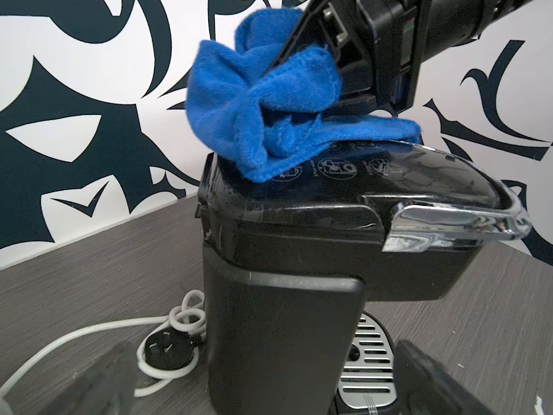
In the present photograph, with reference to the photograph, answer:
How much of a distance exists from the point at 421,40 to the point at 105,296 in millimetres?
415

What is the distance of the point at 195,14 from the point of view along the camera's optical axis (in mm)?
457

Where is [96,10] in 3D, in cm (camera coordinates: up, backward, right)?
(25.7, -35.8, -25.3)

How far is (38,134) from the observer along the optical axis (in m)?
0.365

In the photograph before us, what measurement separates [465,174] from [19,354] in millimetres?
451

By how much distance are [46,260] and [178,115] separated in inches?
12.32

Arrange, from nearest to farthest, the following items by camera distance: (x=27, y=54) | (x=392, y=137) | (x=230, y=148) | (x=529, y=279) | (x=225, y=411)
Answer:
(x=230, y=148), (x=392, y=137), (x=225, y=411), (x=27, y=54), (x=529, y=279)

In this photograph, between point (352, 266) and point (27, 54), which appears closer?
point (352, 266)

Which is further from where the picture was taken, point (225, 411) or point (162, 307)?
point (162, 307)

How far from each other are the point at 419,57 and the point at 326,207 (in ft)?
0.325

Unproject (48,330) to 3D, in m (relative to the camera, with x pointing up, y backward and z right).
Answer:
(-0.137, -0.303, -0.272)

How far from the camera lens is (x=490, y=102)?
53.4 centimetres

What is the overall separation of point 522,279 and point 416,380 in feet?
1.697

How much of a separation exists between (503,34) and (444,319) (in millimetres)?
464

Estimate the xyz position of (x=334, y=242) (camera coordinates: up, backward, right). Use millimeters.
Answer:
(-18, -152, 32)

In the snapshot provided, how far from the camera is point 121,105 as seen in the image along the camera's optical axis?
1.412 ft

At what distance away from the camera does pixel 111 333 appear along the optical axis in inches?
12.26

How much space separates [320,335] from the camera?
0.185m

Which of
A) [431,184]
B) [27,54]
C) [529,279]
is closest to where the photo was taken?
[431,184]

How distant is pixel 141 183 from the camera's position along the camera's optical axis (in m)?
0.508

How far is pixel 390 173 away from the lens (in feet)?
0.568

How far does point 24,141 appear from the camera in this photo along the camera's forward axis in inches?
14.03

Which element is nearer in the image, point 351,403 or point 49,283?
point 351,403
